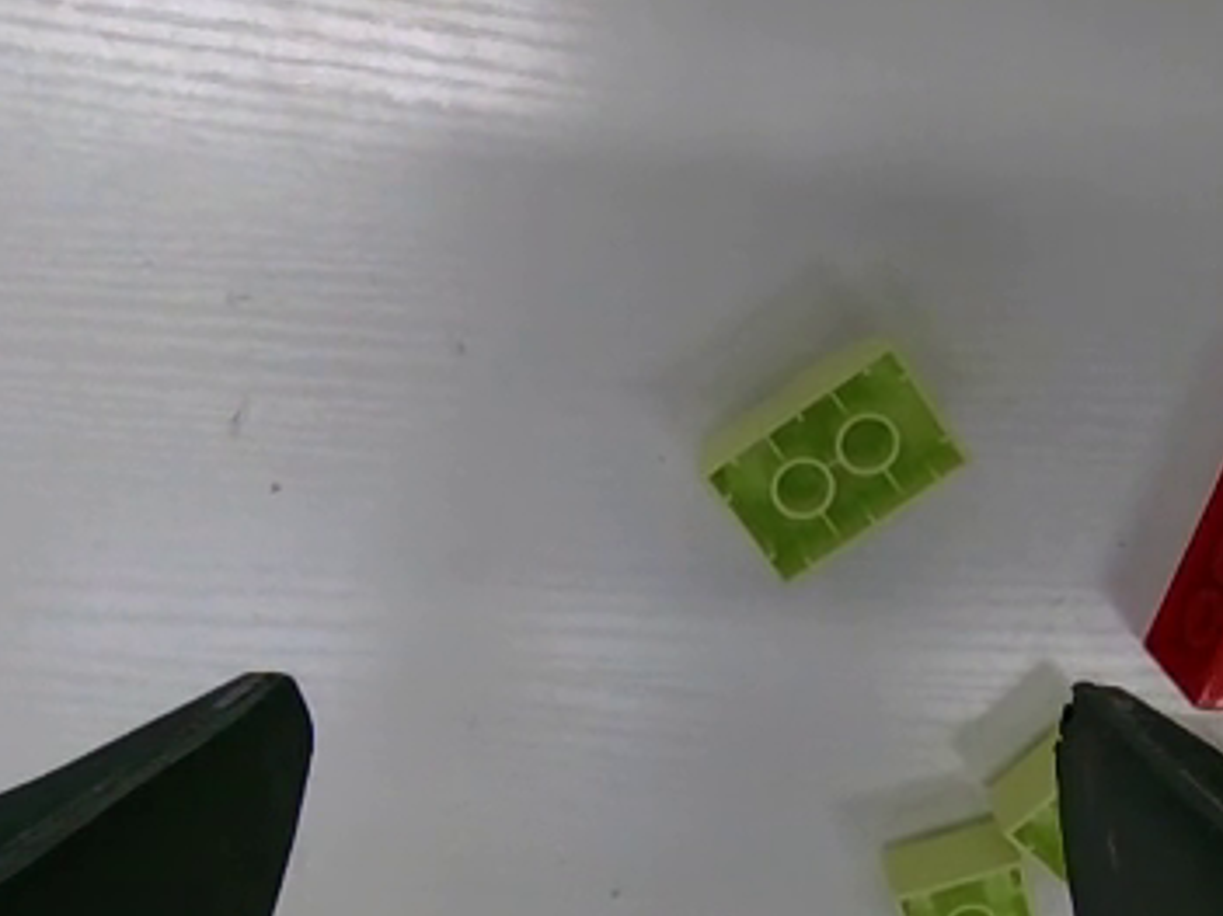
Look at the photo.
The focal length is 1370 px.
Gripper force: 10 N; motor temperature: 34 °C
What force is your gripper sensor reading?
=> The gripper force reading is 10 N.
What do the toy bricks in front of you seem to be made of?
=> They seem to be made of plastic.
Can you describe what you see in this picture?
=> I see a few green toy bricks and part of a red one on a pale surface, with two dark gripper fingers at the bottom corners.
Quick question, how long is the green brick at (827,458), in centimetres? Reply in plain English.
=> 4.5 centimeters end to end.
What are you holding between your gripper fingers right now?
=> Nothing
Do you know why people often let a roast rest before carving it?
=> Resting lets the juices settle, so less is lost when the meat is cut.
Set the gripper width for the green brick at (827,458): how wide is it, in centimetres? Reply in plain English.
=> I'd estimate 3.1 centimeters.
